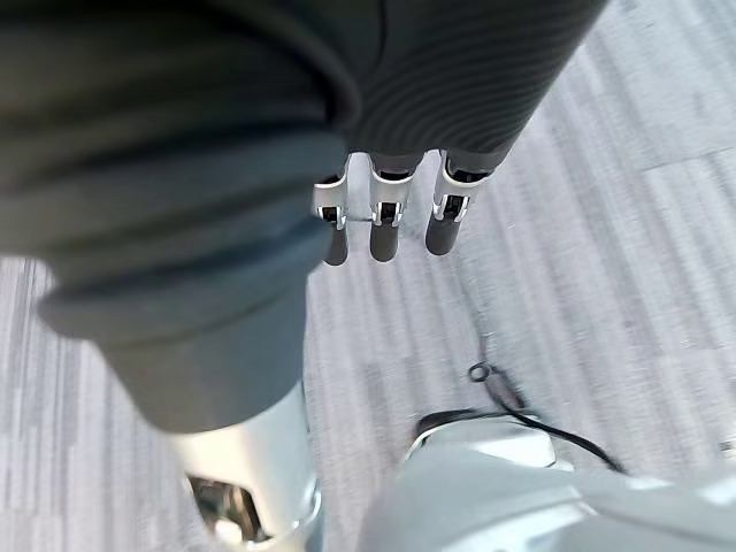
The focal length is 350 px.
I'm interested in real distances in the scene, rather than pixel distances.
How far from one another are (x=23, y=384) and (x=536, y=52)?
3.770 feet

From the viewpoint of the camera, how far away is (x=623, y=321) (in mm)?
485

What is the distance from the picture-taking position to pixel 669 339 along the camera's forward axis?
1.527 ft

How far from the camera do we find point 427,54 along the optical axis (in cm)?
5.7

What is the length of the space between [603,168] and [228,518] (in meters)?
0.650

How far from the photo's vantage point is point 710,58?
1.679ft

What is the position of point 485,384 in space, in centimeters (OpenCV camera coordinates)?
(18.8, 14.1, 52.0)

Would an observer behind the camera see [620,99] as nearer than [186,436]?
No

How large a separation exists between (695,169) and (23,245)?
71.3 cm

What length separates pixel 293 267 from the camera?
61 mm

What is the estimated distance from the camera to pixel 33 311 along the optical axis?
85.2 cm

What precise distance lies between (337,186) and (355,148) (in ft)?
0.165

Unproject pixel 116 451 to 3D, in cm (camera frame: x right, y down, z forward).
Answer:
(-48.9, 32.4, 69.4)

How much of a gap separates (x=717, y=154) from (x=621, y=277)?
0.740ft

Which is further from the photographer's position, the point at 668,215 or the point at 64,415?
the point at 64,415

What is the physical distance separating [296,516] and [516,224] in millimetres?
558

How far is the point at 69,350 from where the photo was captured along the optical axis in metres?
0.784

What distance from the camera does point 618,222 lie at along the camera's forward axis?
51.0 centimetres

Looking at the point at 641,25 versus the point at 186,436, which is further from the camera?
the point at 641,25

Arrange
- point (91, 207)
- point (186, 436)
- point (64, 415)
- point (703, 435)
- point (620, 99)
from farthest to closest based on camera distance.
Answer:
point (64, 415)
point (620, 99)
point (703, 435)
point (186, 436)
point (91, 207)

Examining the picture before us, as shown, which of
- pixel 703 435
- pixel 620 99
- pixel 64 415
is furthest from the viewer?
pixel 64 415

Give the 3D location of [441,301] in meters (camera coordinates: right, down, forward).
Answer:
(0.132, 0.019, 0.563)

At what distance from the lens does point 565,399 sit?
0.486m
